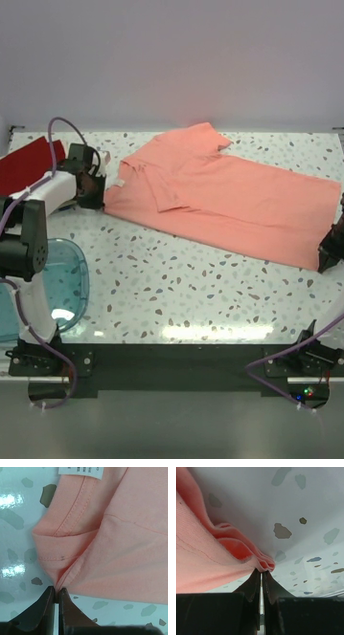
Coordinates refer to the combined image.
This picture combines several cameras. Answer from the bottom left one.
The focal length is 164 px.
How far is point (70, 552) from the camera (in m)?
0.147
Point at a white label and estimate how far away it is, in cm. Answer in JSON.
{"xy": [82, 468], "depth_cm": 12.8}
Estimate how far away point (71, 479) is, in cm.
13.1
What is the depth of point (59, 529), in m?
0.142
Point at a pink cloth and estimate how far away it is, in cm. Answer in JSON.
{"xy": [130, 545], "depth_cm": 15.4}
